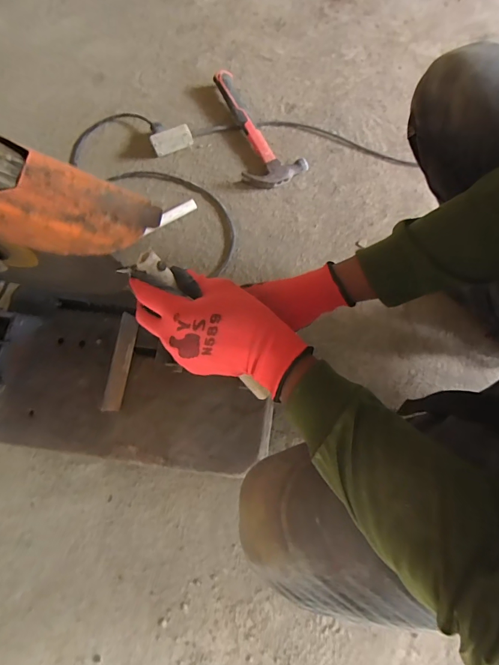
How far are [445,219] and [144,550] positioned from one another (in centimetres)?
65.2

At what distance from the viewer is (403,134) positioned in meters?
0.750

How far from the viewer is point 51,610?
65.9 centimetres

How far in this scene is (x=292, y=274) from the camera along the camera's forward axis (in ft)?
2.334

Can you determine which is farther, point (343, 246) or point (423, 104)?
point (343, 246)

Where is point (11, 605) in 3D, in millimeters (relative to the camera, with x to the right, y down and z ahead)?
(-346, 398, 663)

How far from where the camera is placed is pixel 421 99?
335 mm

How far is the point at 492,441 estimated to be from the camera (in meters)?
0.330

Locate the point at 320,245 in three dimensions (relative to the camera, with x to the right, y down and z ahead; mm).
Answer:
(145, -179, 715)

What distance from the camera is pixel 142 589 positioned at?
645 millimetres

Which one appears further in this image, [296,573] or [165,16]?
[165,16]

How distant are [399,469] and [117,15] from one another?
1.269 metres

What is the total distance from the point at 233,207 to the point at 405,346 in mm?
438

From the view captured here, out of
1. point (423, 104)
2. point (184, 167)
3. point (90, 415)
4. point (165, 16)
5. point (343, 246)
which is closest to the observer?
point (423, 104)

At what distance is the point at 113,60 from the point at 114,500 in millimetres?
965

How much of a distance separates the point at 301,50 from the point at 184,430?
3.023ft

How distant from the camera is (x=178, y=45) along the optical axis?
2.955 ft

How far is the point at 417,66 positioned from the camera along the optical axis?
0.795m

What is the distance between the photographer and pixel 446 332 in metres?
0.656

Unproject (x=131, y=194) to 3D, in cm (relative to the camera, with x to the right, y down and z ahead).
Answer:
(-9.3, -11.4, 30.3)

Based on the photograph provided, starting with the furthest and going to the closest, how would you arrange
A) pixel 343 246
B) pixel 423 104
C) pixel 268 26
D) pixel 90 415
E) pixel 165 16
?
pixel 165 16 > pixel 268 26 > pixel 343 246 > pixel 90 415 > pixel 423 104

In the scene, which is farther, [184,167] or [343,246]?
[184,167]

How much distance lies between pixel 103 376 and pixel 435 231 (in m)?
0.530
